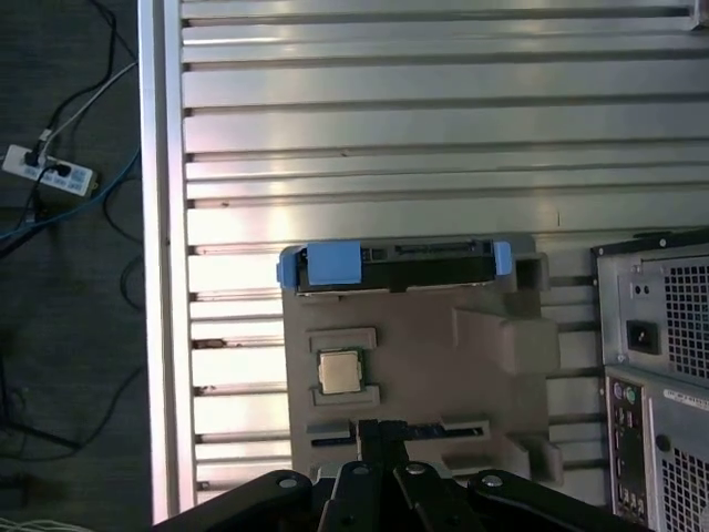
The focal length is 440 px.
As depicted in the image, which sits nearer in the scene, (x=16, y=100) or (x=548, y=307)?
(x=548, y=307)

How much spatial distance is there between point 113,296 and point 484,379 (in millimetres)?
1137

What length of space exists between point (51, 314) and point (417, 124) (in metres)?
1.230

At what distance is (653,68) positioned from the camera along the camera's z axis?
38.8cm

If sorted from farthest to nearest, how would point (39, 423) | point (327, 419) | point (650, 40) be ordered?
point (39, 423), point (650, 40), point (327, 419)

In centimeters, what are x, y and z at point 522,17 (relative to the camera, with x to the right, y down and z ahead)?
(15.1, -22.8, 38.8)

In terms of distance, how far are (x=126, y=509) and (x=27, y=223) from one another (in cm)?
81.6

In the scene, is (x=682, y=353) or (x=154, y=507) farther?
(x=154, y=507)

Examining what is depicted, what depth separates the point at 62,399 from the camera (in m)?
1.194

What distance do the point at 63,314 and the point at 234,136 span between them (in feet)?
3.609

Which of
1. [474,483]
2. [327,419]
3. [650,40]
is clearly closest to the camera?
[474,483]

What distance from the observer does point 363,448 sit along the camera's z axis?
0.144 meters

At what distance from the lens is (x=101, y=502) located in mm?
1191

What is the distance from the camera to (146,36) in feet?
1.240

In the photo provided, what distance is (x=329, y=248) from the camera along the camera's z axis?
217 mm

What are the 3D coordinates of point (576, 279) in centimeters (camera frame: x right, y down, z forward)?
(19.6, 0.6, 38.2)

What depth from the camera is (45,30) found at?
122.8 centimetres

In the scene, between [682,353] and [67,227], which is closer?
[682,353]

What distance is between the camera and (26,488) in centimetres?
118.6

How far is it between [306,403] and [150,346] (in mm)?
142

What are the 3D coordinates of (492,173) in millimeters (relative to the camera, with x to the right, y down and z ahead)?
(122, -87, 383)

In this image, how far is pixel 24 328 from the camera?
1.196 metres

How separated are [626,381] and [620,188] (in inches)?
6.67
